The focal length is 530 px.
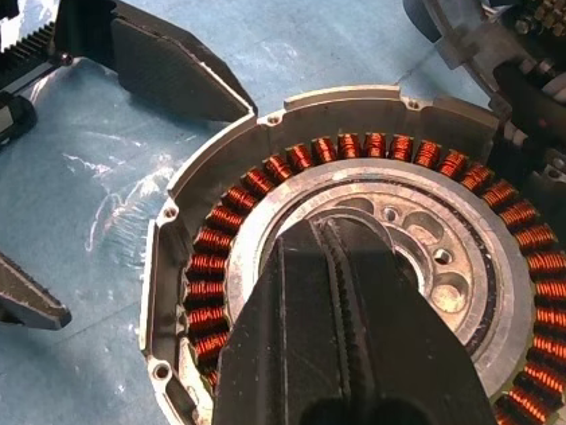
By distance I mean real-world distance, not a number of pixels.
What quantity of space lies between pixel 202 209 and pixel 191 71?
49 millimetres

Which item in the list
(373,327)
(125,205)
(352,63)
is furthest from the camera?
(352,63)

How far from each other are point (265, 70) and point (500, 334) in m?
0.116

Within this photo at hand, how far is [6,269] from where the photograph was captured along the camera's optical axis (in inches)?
4.00

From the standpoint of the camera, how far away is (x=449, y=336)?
2.67 inches

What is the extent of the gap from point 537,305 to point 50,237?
0.124 metres

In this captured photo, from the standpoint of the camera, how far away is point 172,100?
162mm

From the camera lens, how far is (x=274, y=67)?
182 mm

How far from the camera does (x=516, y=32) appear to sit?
104mm

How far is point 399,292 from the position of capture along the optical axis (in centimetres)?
7.2

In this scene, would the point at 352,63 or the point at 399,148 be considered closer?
the point at 399,148

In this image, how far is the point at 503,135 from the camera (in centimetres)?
12.1

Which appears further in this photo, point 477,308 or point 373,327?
point 477,308

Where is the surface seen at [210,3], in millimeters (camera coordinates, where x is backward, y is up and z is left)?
(-201, 82, 28)

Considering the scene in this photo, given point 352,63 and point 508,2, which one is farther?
point 352,63

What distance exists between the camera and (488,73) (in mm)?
116

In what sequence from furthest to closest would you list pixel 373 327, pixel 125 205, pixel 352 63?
pixel 352 63 → pixel 125 205 → pixel 373 327

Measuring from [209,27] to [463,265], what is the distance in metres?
0.132

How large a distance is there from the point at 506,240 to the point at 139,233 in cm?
9.4

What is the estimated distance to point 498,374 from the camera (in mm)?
100

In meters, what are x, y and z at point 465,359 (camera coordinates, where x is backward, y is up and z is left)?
(-0.065, -0.017, -0.022)

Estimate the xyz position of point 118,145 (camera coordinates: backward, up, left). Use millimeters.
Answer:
(-165, 21, 52)

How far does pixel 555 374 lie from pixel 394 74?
111 mm
